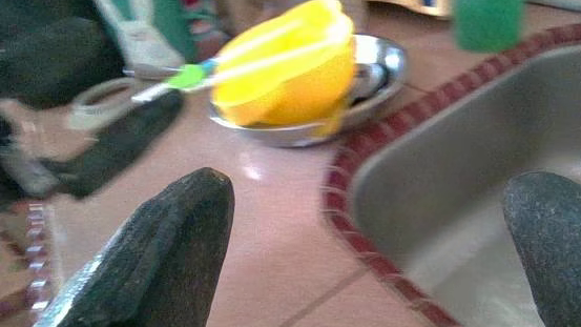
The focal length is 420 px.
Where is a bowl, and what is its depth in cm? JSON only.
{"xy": [295, 67], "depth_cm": 29.1}
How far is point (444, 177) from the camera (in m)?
0.36
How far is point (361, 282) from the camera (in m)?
0.21
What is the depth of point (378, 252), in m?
0.23
